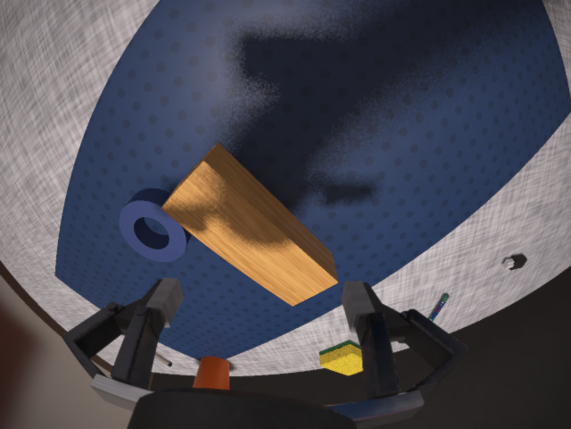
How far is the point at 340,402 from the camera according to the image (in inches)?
17.15

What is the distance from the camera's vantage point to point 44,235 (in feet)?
0.66

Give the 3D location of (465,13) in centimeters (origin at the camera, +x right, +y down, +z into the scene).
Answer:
(12.4, -13.8, 9.5)

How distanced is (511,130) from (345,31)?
0.551 feet

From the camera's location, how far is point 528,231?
20.9cm

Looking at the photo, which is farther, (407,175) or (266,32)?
(407,175)

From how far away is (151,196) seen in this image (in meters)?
0.16

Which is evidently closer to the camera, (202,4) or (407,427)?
(202,4)

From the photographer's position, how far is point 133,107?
0.442ft

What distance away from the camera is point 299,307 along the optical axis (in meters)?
0.25

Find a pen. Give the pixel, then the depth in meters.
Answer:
[439, 307], 0.265 meters

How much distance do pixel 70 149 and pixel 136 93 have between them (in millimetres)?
89

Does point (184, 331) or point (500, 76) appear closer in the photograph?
point (500, 76)

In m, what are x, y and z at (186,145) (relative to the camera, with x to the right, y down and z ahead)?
(-0.068, -0.047, 0.153)

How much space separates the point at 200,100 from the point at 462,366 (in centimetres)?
68.6

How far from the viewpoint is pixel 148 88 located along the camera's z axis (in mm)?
129

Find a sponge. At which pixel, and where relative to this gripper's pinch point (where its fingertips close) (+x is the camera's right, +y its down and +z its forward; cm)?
[343,357], offset (9.1, 16.4, 18.9)

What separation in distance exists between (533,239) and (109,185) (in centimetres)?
50.3

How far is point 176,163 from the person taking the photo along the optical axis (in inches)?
6.29

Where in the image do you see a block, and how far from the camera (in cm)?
(251, 228), 15.0 cm

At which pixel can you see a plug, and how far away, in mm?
[515,262], 222 mm
